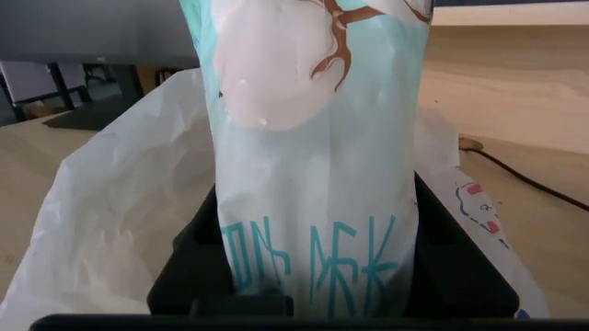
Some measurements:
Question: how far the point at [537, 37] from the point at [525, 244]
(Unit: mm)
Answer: Approx. 262mm

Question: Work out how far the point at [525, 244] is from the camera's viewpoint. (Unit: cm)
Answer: Approx. 23.2cm

